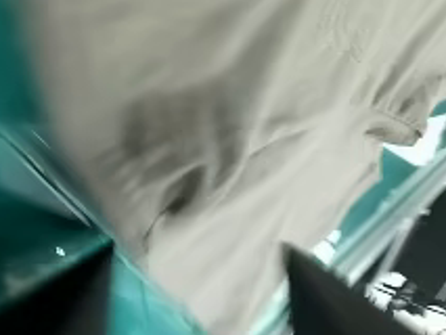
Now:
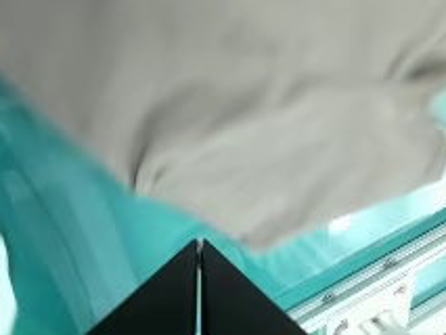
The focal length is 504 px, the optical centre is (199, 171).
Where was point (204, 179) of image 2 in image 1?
[195, 286]
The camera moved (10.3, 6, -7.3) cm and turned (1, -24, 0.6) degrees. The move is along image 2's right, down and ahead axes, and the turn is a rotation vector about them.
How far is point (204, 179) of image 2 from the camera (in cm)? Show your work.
Match in image 1: (195, 286)
Lens distortion: small
With the camera's turn undone = (195, 286) rotated by (-1, 24, -0.6) degrees = (421, 305)
Disparity in x = 421 − 204 = 217 px
Pixels from centre = 421 − 199 = 222 px
Depth = (focal length × move right − pixels from centre × move ahead) / disparity = (504 × 10.3 − 222 × (-7.3)) / 217 = (5191.2 − (-1620.6)) / 217 = 6811.8 / 217 = 31.4 cm
